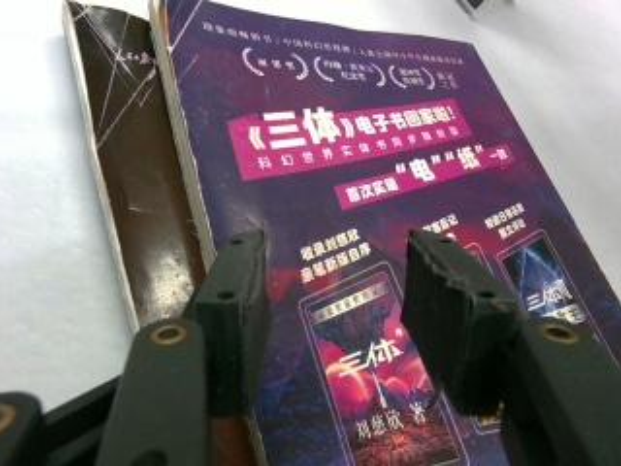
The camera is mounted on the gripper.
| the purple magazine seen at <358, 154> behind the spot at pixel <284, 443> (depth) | 5.7cm. |
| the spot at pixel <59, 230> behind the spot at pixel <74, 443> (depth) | 6.5cm. |
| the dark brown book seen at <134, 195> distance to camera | 13.1cm. |
